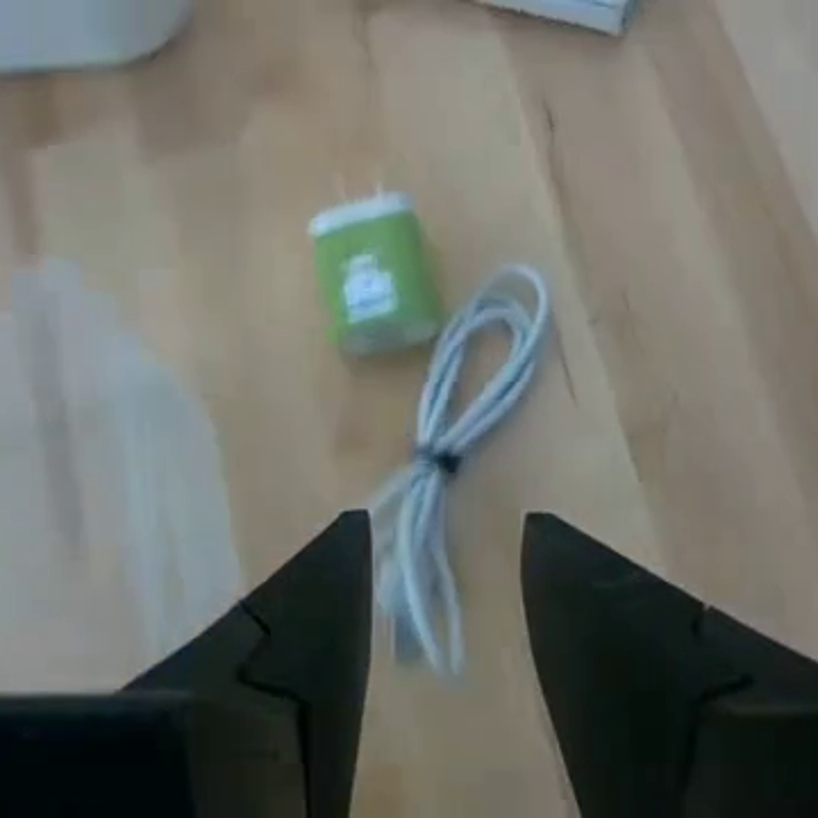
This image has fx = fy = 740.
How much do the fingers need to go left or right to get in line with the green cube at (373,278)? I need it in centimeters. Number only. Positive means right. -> -1.3
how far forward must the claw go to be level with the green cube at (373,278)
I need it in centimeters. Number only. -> 11.6
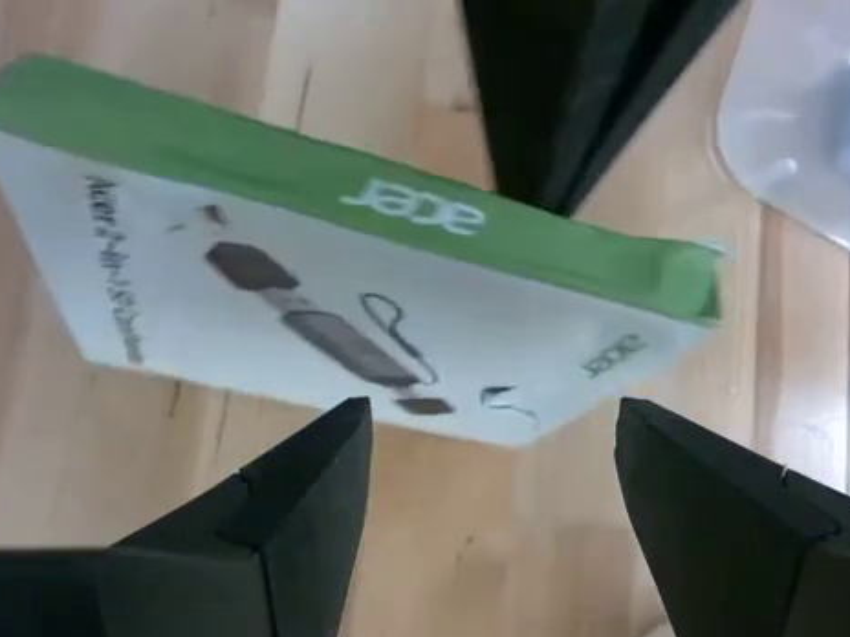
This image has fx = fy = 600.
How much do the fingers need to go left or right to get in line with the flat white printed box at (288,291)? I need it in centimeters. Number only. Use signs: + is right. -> -3.9
